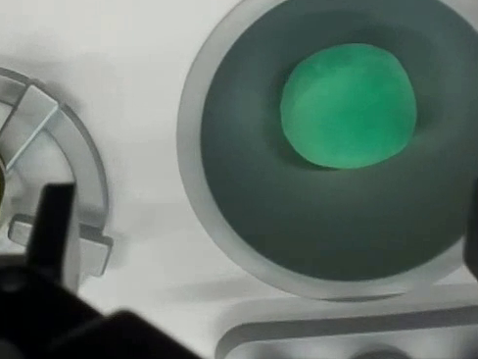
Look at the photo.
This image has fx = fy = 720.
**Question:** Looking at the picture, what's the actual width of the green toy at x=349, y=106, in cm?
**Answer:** 6.5 cm

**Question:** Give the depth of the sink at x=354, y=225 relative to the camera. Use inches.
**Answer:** 14.2 in

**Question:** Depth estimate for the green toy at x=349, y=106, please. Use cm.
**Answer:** 34.7 cm

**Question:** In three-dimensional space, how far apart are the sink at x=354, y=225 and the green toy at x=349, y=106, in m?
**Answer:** 0.061 m

